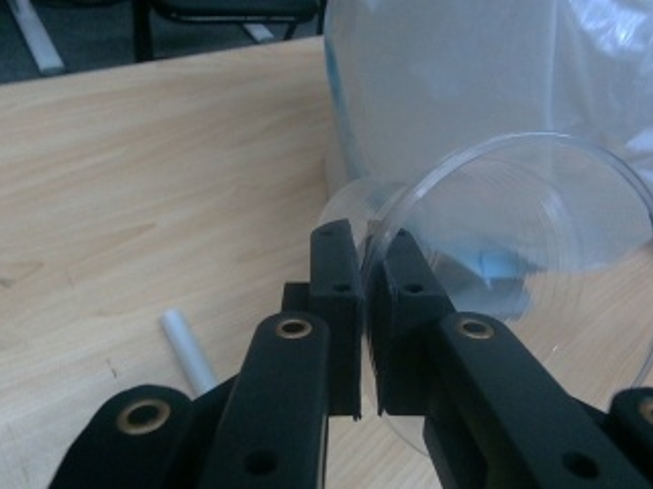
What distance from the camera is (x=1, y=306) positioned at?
0.245 meters

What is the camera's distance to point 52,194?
301 mm

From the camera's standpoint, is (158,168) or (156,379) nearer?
(156,379)

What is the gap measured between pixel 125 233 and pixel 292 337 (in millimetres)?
259

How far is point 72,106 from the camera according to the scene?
0.362 metres

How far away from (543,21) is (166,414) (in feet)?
0.524

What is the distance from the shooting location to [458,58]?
164 millimetres

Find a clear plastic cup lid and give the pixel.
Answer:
[537, 239]

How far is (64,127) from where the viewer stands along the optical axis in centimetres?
34.6

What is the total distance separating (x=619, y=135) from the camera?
0.168 m

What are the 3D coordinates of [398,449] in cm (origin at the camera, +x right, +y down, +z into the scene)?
(3.9, 11.2, 24.1)

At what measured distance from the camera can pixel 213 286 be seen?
0.925 ft

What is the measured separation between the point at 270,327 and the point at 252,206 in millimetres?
267

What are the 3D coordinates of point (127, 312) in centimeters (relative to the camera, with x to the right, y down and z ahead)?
(-11.8, 4.0, 25.9)

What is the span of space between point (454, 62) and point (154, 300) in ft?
0.689

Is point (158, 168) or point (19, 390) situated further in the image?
point (158, 168)

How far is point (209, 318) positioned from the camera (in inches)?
10.51

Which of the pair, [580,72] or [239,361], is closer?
[580,72]
